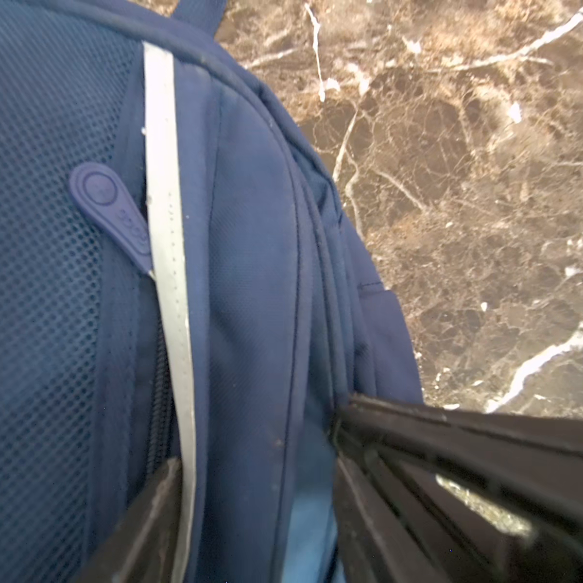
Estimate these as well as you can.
<question>Tell me if the small tag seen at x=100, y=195 is further right than the fingers. Yes or no?</question>
<answer>No.</answer>
<question>Tell me if the backpack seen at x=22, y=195 is further right than the fingers. Yes or no?</question>
<answer>No.</answer>
<question>What is the distance between the camera and the small tag (centimetres)?</question>
<answer>8.7</answer>
